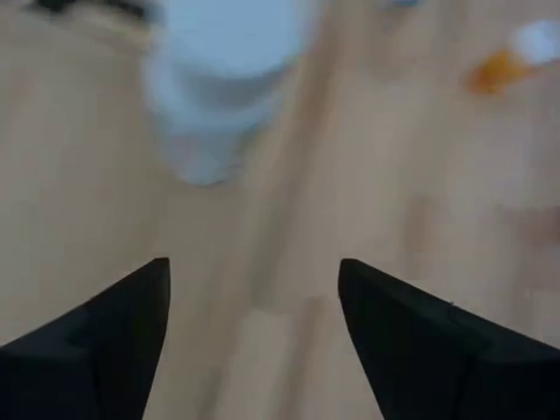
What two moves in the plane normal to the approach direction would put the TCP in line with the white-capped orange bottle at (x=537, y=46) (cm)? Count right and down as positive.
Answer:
28.8, -8.4
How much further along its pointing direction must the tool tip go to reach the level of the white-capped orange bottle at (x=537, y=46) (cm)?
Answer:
29.9
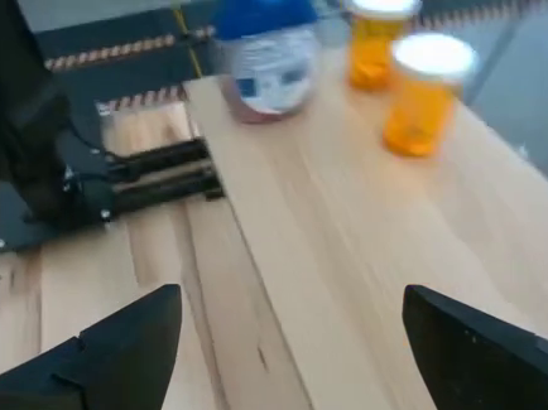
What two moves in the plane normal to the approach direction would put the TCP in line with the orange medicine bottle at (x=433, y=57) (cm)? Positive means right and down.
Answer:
8.9, -6.6
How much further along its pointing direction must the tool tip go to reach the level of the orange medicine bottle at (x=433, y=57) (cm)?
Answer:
15.7
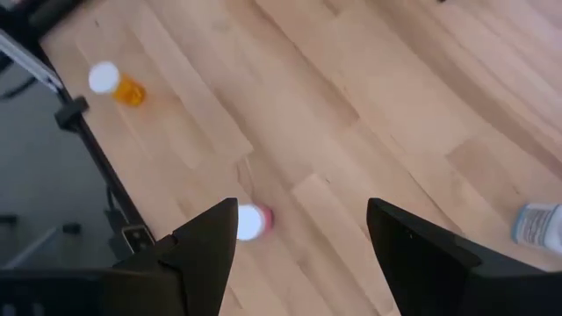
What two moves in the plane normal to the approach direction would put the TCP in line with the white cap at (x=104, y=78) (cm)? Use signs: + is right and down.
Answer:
-25.2, -2.3
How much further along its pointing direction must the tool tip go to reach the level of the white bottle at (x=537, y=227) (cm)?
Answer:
15.1
